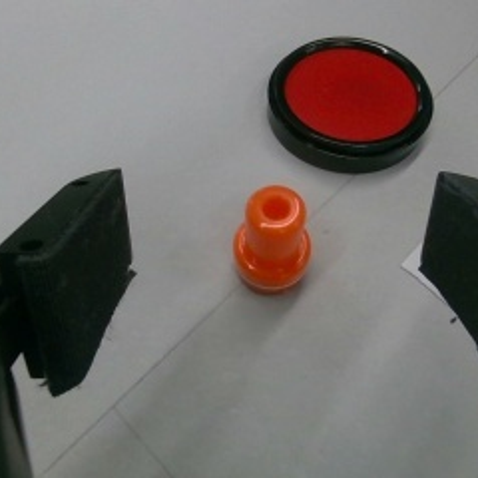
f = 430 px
Operator: How wide is the red black-rimmed disc at (349, 94) from the gripper's point of view? Answer in centimeters. Roughly is fine.
Robot: 7 cm.
Operator: which one closer to camera, the small orange knob-shaped stamp at (271, 238) or the red black-rimmed disc at (349, 94)?
Robot: The small orange knob-shaped stamp.
